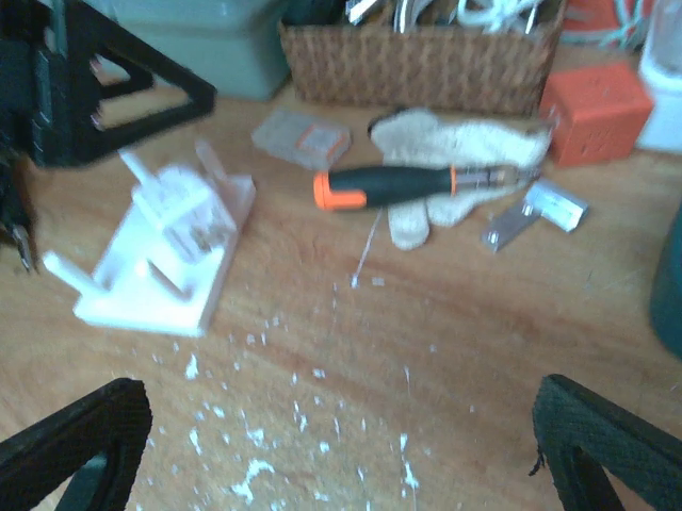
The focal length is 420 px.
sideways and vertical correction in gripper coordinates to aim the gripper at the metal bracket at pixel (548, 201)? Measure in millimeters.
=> right: 162 mm, then down: 38 mm
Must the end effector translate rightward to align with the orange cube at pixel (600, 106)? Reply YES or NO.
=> YES
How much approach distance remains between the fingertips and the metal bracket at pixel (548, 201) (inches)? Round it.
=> about 10 in
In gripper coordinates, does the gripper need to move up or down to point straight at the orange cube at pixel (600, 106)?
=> up
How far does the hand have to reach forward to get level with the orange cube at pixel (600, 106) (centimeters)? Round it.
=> about 26 cm
